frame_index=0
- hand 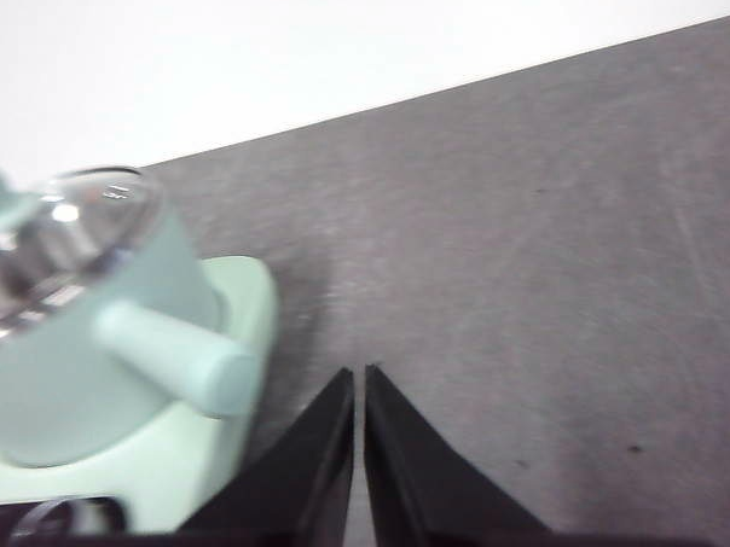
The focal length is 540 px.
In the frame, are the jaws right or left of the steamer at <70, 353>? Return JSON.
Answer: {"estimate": "right"}
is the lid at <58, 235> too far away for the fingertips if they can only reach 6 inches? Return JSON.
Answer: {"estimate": true}
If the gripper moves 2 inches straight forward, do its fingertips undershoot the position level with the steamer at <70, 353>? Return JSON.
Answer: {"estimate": true}
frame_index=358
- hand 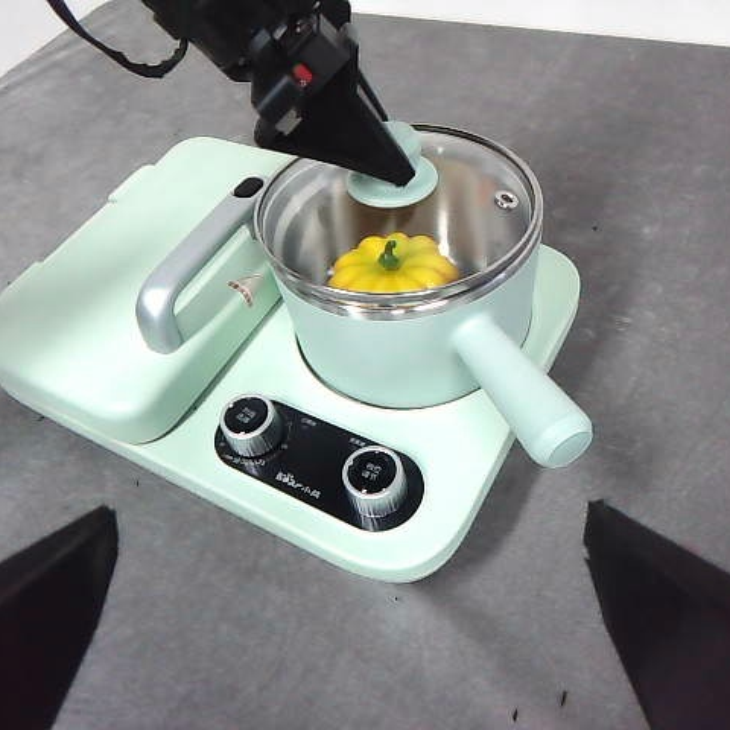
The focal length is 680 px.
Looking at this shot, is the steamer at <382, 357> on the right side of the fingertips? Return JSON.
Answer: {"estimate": true}
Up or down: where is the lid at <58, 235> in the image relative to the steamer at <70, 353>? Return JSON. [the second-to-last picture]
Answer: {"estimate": "up"}
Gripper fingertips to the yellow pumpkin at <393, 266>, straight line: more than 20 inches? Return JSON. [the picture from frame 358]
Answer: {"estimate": false}
